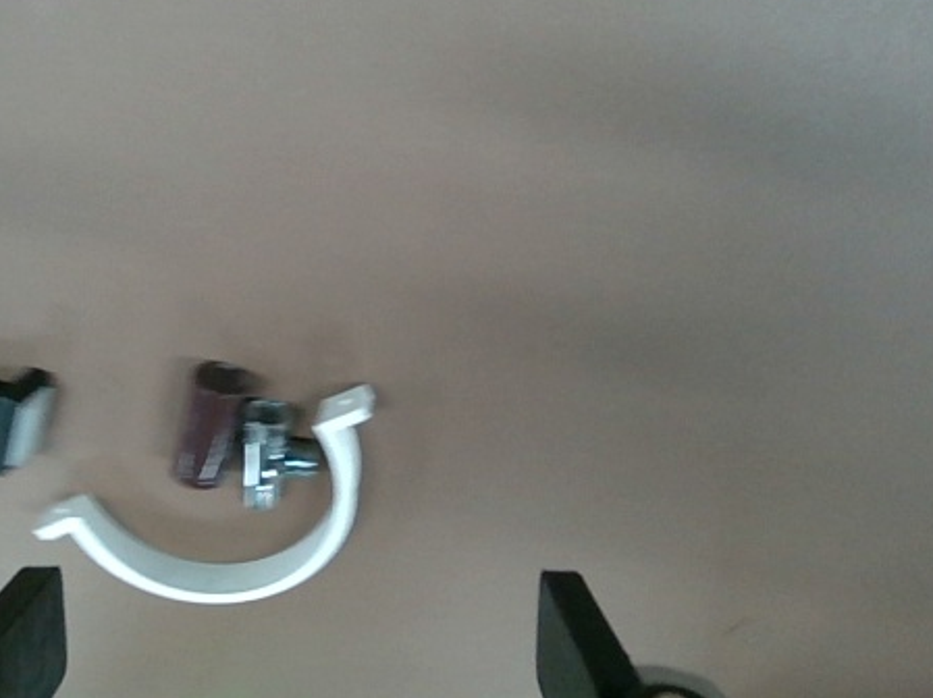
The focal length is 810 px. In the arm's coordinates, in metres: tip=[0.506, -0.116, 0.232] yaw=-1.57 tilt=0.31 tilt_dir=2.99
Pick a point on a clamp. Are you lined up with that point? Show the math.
Clamp: at (231, 568)
Spot straight below the gripper: (351, 251)
Error right in the image ≈ -0.073 m
Error up in the image ≈ -0.193 m
Image right, in the arm's axes = (cos(yaw), sin(yaw)) = (cos(-1.57), sin(-1.57)) = (0.001, -1.000)
Image up, in the arm's axes = (-sin(yaw), cos(yaw)) = (1.000, 0.001)
Move = error right × image right + error up × image up = -0.073 × (0.001, -1.000) + (-0.193) × (1.000, 0.001) = (-0.193, 0.073) m
New position = tip + move = (0.506, -0.116) + (-0.193, 0.073) = (0.313, -0.043) m
Distance to move = √((-0.193)² + 0.073²) = 0.206 m
Lined up (within 0.02 m)? 0.206 ≥ 0.02, so no
